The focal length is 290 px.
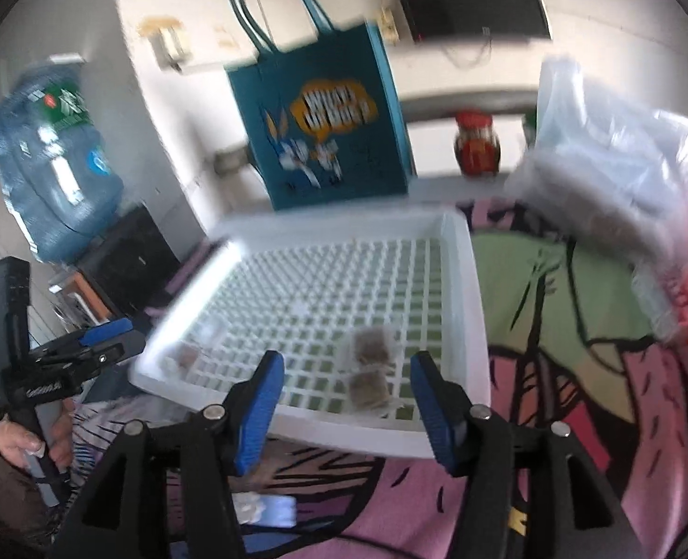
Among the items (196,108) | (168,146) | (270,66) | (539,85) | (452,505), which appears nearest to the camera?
(452,505)

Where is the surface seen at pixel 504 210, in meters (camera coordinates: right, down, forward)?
(0.205, -0.089, 0.319)

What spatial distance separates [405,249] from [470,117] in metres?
0.30

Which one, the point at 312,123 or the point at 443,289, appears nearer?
the point at 443,289

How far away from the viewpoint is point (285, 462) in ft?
0.54

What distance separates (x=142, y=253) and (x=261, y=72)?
16.29 inches

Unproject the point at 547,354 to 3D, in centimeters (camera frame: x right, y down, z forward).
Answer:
(14.9, 5.5, 16.8)

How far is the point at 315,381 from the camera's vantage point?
0.660ft

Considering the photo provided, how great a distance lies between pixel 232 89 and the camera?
382 millimetres

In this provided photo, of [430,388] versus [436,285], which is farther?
[436,285]

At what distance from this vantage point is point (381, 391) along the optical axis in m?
0.17

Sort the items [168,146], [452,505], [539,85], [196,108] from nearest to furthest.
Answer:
[452,505], [539,85], [168,146], [196,108]

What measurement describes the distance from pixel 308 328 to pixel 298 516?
15.4cm

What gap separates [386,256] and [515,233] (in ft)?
0.50

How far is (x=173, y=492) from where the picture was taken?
152mm

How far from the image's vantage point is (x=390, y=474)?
0.473 ft

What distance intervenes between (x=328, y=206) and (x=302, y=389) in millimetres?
350

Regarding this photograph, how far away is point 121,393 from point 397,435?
325 millimetres

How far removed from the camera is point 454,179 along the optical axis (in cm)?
44.3

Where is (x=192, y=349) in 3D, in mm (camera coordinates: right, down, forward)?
(-157, 72, 265)

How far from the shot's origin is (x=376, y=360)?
0.19 metres

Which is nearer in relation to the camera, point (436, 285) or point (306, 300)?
point (436, 285)

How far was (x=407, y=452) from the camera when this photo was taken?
0.12 metres
